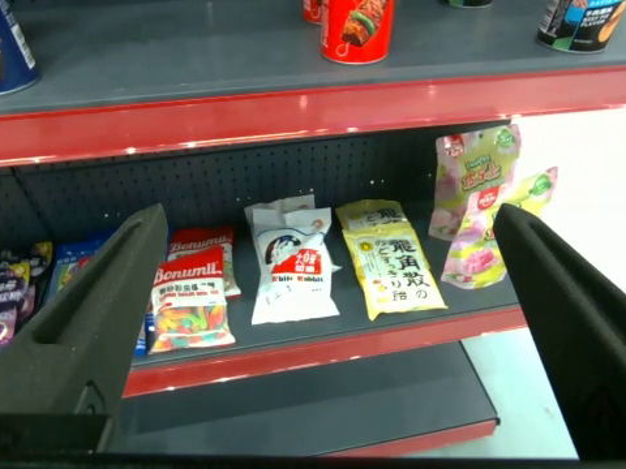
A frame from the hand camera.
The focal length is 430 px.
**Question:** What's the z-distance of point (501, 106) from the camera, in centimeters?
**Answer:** I'd say 41.7 cm.

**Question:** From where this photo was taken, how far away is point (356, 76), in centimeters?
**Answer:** Depth: 38.0 cm.

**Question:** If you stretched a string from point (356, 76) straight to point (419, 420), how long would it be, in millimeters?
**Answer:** 937 mm

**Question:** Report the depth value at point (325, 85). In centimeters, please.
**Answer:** Close to 36.9 cm.

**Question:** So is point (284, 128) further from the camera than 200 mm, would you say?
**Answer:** Yes

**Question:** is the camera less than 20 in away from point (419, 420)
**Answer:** No

